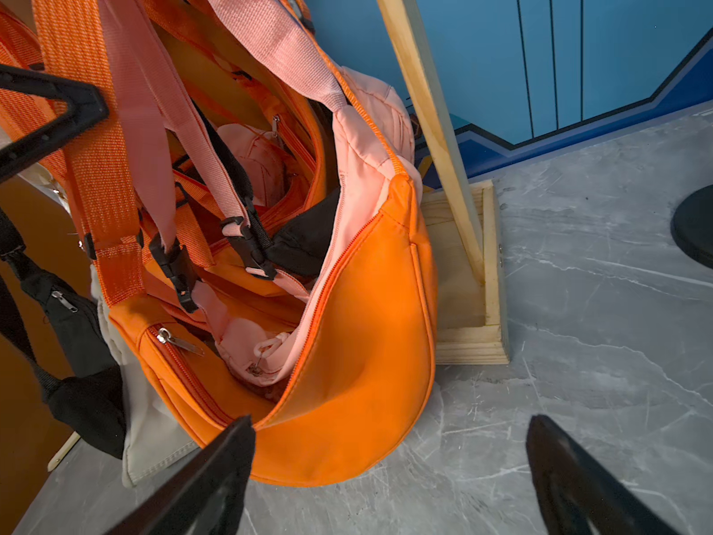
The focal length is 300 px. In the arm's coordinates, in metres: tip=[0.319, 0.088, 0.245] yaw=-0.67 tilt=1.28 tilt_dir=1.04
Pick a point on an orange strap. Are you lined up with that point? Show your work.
Orange strap: pixel (68, 19)
Where the gripper would land if lowered vertically: (512, 524)
Gap right in the image: about -0.116 m
Gap up in the image: about 0.153 m
Image right, in the arm's axes = (cos(yaw), sin(yaw)) = (cos(-0.67), sin(-0.67)) = (0.784, -0.621)
Image up, in the arm's axes = (-sin(yaw), cos(yaw)) = (0.621, 0.784)
Move = gap right * image right + gap up * image up = -0.116 * (0.784, -0.621) + 0.153 * (0.621, 0.784) = (0.004, 0.192) m
Goal = tip + move = (0.319, 0.088) + (0.004, 0.192) = (0.323, 0.280) m
Distance to move = sqrt(0.004^2 + 0.192^2) = 0.192 m
Lined up (within 0.02 m)? 0.192 >= 0.02, so no
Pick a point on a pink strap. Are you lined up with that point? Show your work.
Pink strap: pixel (262, 25)
Where the gripper would land if lowered vertically: (512, 524)
Gap right in the image: about -0.056 m
Gap up in the image: about 0.220 m
Image right, in the arm's axes = (cos(yaw), sin(yaw)) = (cos(-0.67), sin(-0.67)) = (0.784, -0.621)
Image up, in the arm's axes = (-sin(yaw), cos(yaw)) = (0.621, 0.784)
Move = gap right * image right + gap up * image up = -0.056 * (0.784, -0.621) + 0.220 * (0.621, 0.784) = (0.093, 0.207) m
Goal = tip + move = (0.319, 0.088) + (0.093, 0.207) = (0.412, 0.295) m
Distance to move = sqrt(0.093^2 + 0.207^2) = 0.227 m
Lined up (within 0.02 m)? 0.227 >= 0.02, so no
